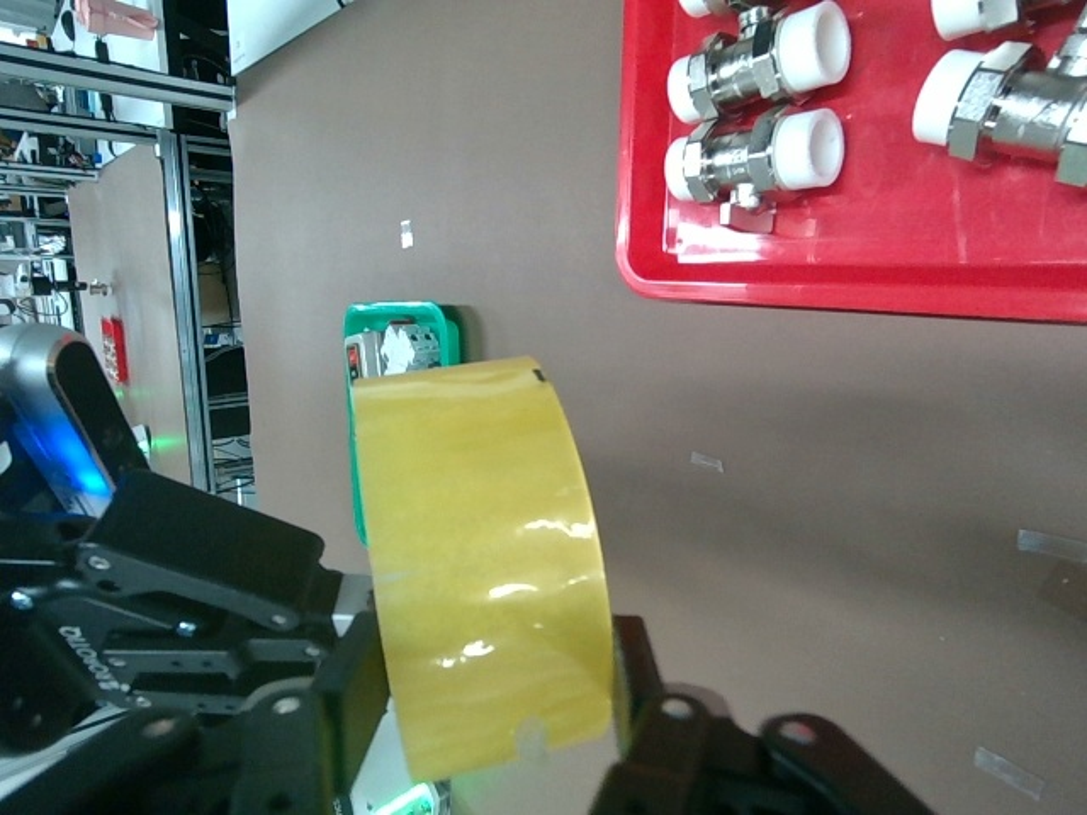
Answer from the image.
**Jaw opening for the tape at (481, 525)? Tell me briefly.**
It measures about 1.9 inches.

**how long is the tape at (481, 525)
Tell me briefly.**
3.7 inches, roughly.

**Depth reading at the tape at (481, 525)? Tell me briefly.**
Around 5.7 inches.

